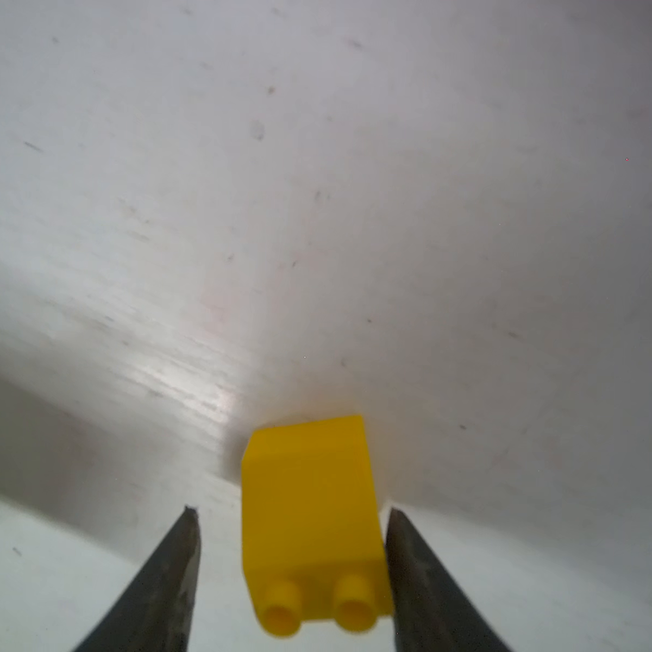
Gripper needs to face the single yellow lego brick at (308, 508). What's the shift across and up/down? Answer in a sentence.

Depth aside, aligning with the single yellow lego brick at (308, 508) needs a move of 0.5 centimetres to the right and 1.8 centimetres up.

